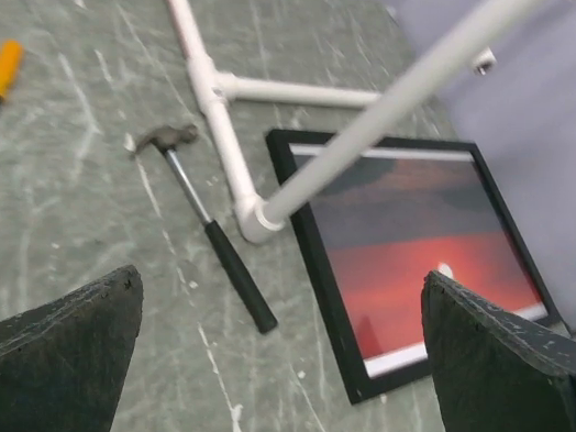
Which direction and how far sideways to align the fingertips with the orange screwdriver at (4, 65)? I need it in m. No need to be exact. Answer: Left 0.28 m.
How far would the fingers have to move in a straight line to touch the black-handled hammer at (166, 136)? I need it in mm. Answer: 394 mm.
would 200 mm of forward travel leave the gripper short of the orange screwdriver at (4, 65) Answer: Yes.
